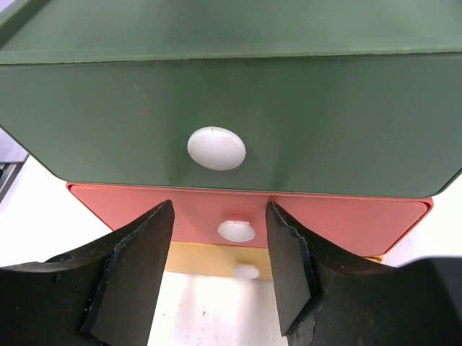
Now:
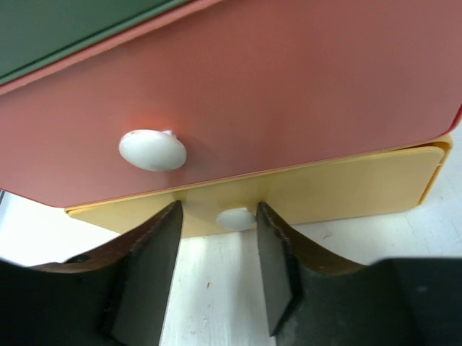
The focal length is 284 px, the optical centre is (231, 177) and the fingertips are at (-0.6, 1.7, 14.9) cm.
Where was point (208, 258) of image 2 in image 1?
[205, 293]
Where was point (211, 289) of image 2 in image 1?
[206, 317]
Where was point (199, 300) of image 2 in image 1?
[194, 324]
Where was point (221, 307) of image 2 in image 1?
[215, 331]
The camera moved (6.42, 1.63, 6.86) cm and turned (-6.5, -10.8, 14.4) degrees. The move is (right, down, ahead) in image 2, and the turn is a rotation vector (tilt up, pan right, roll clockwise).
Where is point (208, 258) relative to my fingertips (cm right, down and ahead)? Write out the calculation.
Match in image 1: (205, 293)
Lens distortion: small
Without the rotation = (205, 293) rotated by (6.5, 10.8, -14.4) degrees = (283, 254)
Disparity in x = 283 - 208 = 75 px
Pixels from centre = 283 - 231 = 52 px
Depth = (focal length * move right - pixels from centre * move ahead) / disparity = (284 * 6.42 - 52 * 6.86) / 75 = (1823.28 - 356.72) / 75 = 1466.56 / 75 = 19.6 cm
Right of the camera = (x - centre x) * depth / focal length = (208 - 231) * 19.6 / 284 = -1.6 cm
Down from the camera = (y - centre y) * depth / focal length = (258 - 177) * 19.6 / 284 = 5.6 cm
From the fingertips = (right, down, depth) - fingertips = (-1.6, 5.6, 19.6) - (-0.6, 1.7, 14.9) = (-1.0, 3.9, 4.7) cm
Between the fingers? no
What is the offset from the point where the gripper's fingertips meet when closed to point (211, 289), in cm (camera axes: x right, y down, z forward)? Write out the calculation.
Match in image 1: (206, 317)
Lens distortion: small
Without the rotation = (206, 317) rotated by (6.5, 10.8, -14.4) degrees = (290, 276)
Disparity in x = 290 - 211 = 79 px
Pixels from centre = 290 - 231 = 59 px
Depth = (focal length * move right - pixels from centre * move ahead) / disparity = (284 * 6.42 - 59 * 6.86) / 79 = (1823.28 - 404.74) / 79 = 1418.54 / 79 = 18.0 cm
Right of the camera = (x - centre x) * depth / focal length = (211 - 231) * 18.0 / 284 = -1.3 cm
Down from the camera = (y - centre y) * depth / focal length = (289 - 177) * 18.0 / 284 = 7.1 cm
From the fingertips = (right, down, depth) - fingertips = (-1.3, 7.1, 18.0) - (-0.6, 1.7, 14.9) = (-0.7, 5.4, 3.1) cm
Between the fingers? no
